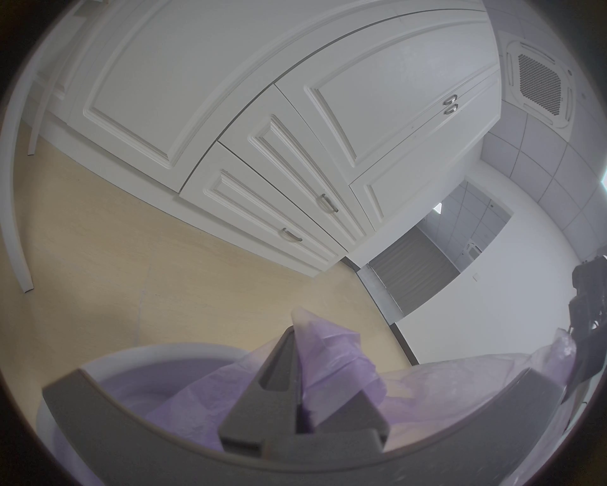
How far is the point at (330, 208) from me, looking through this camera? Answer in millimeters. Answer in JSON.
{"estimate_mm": 594}
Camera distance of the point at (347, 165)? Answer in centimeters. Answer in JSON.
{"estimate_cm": 50}
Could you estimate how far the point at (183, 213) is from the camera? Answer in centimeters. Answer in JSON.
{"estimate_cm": 42}
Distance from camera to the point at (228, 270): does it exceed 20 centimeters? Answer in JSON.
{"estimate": true}
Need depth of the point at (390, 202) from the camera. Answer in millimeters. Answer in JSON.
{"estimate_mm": 709}
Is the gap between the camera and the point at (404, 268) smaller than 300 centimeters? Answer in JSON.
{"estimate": false}
